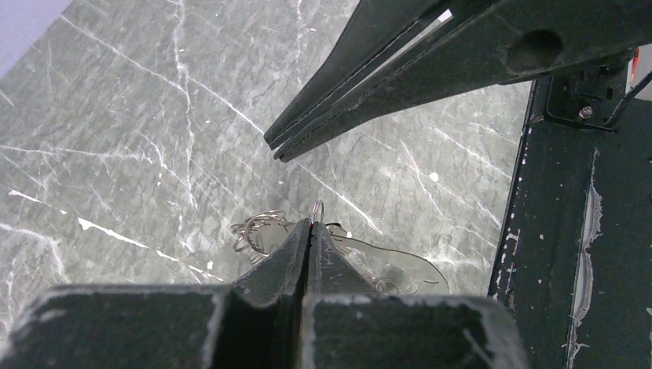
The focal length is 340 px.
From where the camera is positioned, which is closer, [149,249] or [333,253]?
[333,253]

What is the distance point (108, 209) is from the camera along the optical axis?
382 millimetres

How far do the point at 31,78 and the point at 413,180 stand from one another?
56.1 cm

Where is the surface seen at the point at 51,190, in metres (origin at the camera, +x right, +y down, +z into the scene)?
(-0.330, 0.007, 0.404)

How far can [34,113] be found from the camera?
1.512 feet

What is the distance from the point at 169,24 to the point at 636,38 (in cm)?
57.0

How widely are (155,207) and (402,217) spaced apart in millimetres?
268

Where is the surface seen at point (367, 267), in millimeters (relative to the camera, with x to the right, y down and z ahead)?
(39, 78, 318)

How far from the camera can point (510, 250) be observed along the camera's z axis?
307 mm

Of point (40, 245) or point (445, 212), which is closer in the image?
point (445, 212)

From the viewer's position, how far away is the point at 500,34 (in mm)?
65

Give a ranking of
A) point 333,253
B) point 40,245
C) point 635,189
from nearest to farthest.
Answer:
point 333,253, point 635,189, point 40,245

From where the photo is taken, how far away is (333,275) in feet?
0.283

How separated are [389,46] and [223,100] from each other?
1.261 ft

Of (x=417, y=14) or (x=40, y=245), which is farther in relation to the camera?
(x=40, y=245)

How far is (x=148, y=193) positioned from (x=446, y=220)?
324 millimetres

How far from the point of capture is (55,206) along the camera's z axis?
39.3cm

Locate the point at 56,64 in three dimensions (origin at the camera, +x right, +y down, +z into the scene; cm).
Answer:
(-39.7, -17.6, 49.7)

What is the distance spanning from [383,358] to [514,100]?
0.412m

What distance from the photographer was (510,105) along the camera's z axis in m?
0.370

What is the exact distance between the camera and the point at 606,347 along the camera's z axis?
0.863 feet

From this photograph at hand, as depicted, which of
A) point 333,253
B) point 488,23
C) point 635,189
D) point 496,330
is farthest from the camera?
point 635,189

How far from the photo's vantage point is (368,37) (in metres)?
0.079
